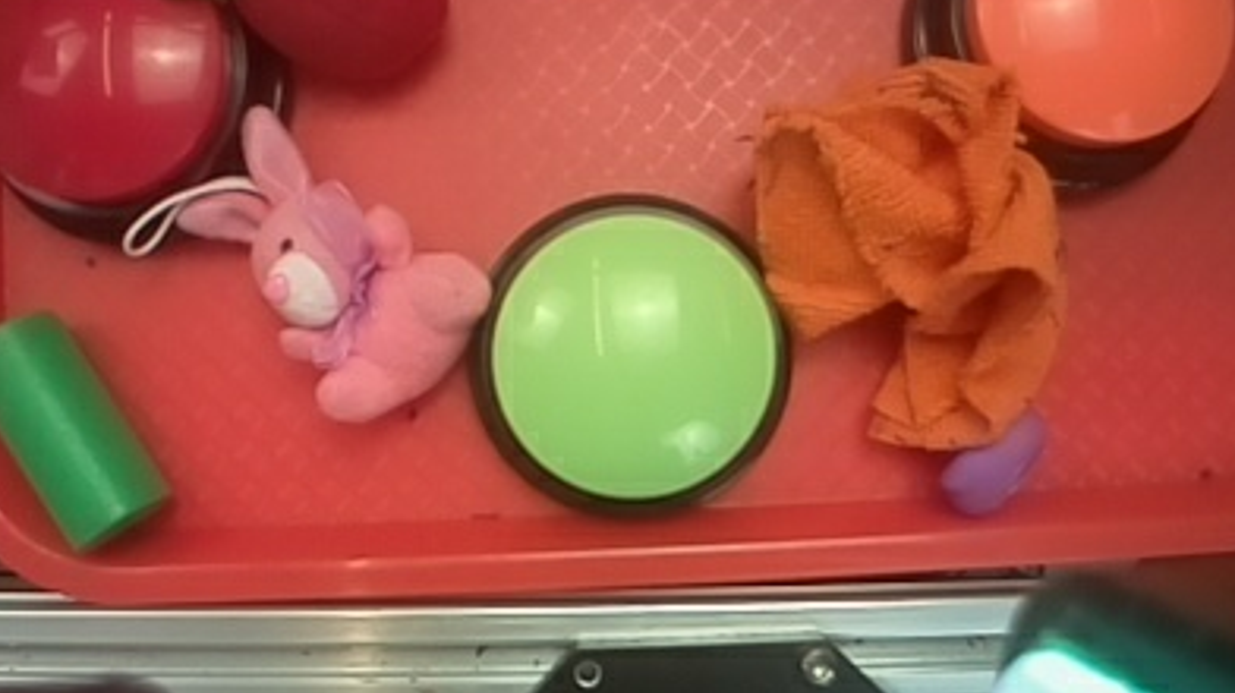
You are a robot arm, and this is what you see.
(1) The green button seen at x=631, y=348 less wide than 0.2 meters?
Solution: yes
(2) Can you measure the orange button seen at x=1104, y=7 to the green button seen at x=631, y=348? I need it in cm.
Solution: I get 14.8 centimeters.
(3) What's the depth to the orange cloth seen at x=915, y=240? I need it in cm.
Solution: Its depth is about 24.7 centimeters.
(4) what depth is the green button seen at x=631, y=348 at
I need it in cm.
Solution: Estimated at 25.8 centimeters.
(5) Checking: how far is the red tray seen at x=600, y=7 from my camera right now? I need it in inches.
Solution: It's 11.5 inches away.
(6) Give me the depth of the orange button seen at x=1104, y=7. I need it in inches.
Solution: The depth is 10.2 inches.
